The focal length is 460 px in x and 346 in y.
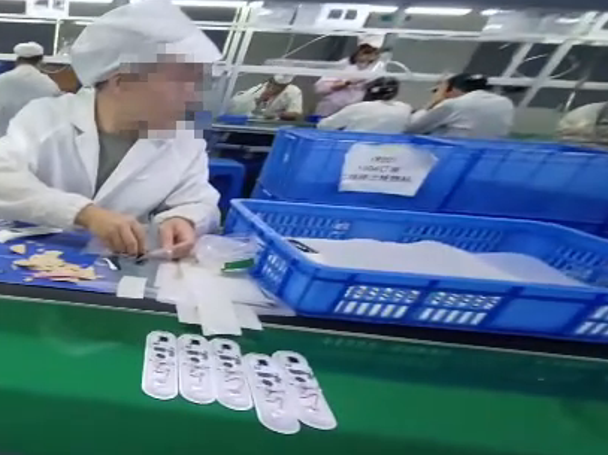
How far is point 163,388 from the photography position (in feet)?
1.490

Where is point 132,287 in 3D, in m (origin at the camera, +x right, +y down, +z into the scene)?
(-0.201, 0.102, 0.632)

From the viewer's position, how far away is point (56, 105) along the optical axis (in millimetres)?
867

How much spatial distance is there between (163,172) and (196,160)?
0.081m

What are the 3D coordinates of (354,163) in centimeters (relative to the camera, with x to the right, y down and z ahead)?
(14.2, -27.7, 195.4)

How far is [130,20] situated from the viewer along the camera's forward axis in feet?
2.535

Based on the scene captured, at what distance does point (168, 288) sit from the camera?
673mm

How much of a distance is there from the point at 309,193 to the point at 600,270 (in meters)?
0.905

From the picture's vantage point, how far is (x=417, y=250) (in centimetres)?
114.5

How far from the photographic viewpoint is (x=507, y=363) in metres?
0.857

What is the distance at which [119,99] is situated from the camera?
0.833 m

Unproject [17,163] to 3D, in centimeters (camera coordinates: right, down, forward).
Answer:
(-45.7, -17.7, 75.9)

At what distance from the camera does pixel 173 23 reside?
2.633ft

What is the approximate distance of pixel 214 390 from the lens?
1.573ft
